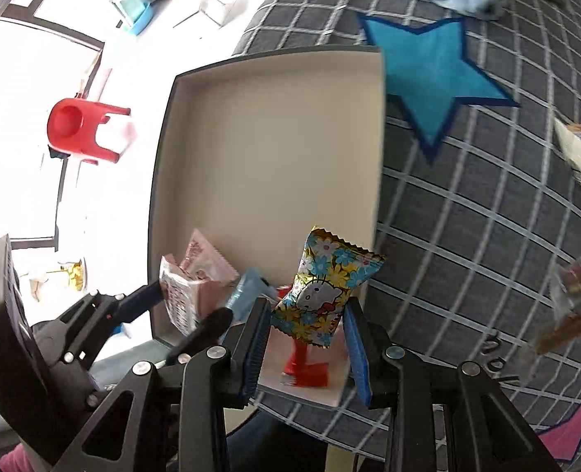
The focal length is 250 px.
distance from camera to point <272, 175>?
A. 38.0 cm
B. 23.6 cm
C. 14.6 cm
B
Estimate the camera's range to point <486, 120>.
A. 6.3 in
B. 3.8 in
A
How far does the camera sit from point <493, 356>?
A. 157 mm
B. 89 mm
A
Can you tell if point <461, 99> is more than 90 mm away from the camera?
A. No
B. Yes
B
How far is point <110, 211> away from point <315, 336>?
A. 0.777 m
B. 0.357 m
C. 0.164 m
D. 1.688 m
D
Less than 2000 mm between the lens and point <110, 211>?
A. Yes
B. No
A
